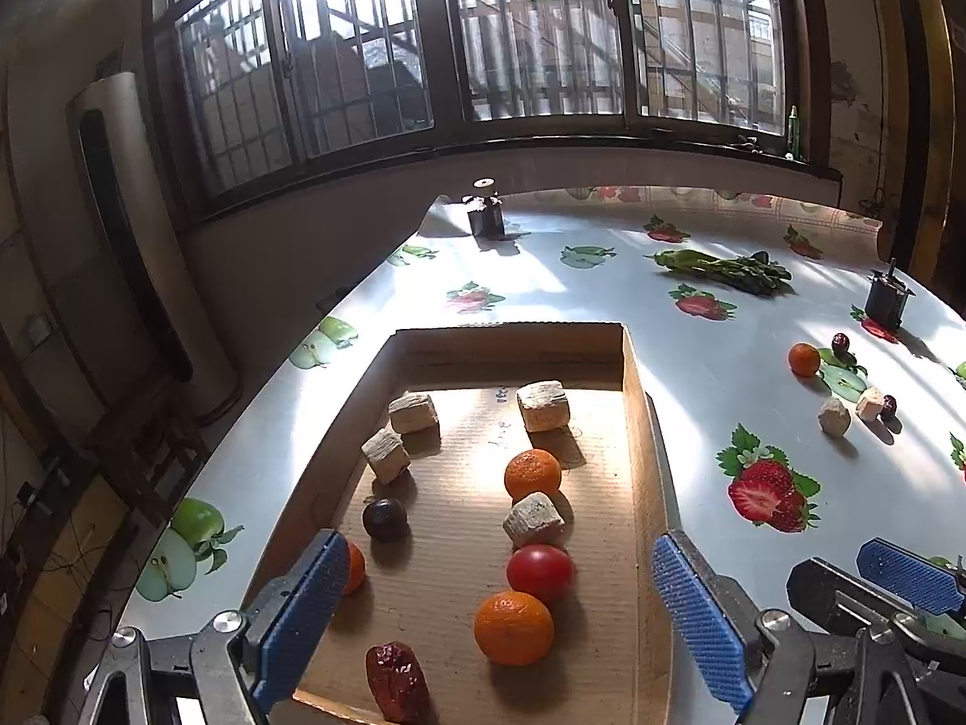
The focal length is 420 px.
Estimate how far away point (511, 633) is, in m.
0.162
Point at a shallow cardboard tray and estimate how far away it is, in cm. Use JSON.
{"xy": [647, 476], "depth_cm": 22.3}
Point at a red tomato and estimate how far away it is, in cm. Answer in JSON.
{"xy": [540, 570], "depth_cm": 18.6}
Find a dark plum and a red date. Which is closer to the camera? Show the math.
Dark plum: pixel (385, 518), depth: about 23.0 cm
Red date: pixel (396, 679), depth: about 15.3 cm
Compare the depths: 15.3 < 23.0
Closer to the camera: red date
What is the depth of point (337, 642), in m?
0.189
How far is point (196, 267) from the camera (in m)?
1.488
